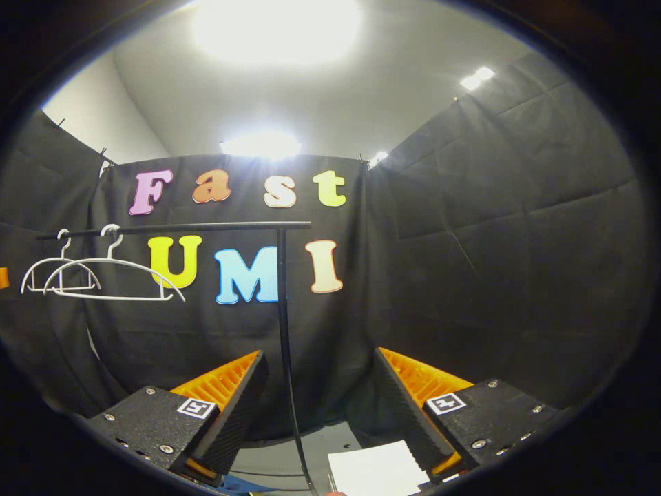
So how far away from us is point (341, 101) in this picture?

around 199.2 cm

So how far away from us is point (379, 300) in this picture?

around 98.2 cm

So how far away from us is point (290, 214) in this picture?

around 115.4 cm

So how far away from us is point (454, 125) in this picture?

around 63.4 cm

